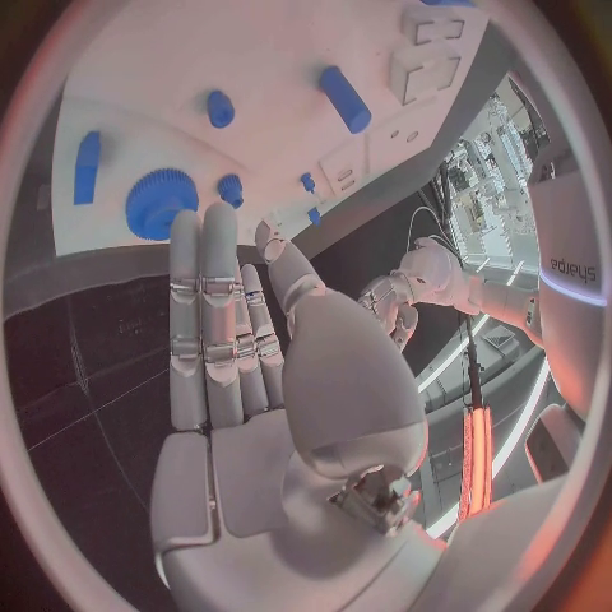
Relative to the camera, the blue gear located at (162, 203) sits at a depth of 89 millimeters.
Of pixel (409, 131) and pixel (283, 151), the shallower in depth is pixel (283, 151).
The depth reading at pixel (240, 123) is 81 millimeters.
